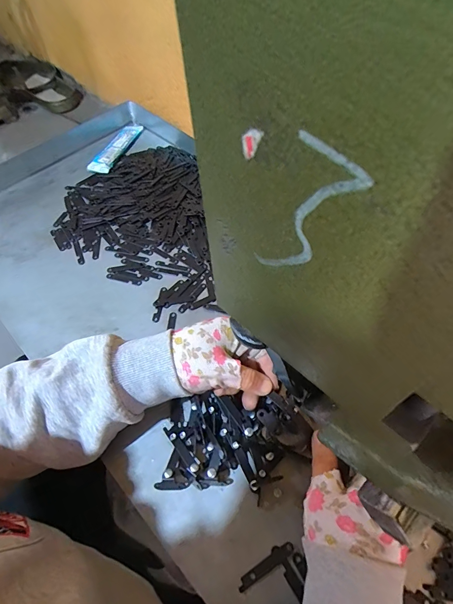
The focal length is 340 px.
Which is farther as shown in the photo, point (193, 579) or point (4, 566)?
point (193, 579)

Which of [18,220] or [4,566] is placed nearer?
[4,566]

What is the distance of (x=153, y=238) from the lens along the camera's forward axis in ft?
1.63

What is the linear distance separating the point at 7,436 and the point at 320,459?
10.38 inches

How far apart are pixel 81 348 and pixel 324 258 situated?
27.9cm

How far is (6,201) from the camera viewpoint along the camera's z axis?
0.58 meters

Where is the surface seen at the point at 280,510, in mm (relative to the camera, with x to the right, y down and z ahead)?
(48, 187, 305)

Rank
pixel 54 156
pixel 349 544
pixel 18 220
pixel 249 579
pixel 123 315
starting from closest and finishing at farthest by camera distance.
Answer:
pixel 349 544
pixel 249 579
pixel 123 315
pixel 18 220
pixel 54 156

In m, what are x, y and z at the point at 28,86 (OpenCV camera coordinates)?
(-1.183, -1.290, 2.044)

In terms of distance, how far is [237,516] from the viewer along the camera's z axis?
0.31 m

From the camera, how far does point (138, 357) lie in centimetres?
30.2

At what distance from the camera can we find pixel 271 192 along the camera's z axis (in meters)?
0.08

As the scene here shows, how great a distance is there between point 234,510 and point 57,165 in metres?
0.61

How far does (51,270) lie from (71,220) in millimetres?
95

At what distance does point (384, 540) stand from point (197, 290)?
1.020 ft

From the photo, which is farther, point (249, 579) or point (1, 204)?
point (1, 204)

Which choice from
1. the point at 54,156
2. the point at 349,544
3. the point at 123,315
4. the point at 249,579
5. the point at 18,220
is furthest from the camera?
the point at 54,156

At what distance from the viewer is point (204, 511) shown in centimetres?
30.9

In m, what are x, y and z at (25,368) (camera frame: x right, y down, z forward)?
(-0.186, 0.062, 0.317)

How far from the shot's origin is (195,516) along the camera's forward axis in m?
0.31

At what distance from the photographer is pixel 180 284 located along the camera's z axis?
45.0 cm

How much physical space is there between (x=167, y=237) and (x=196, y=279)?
3.44 inches

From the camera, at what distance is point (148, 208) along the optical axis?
1.733 ft
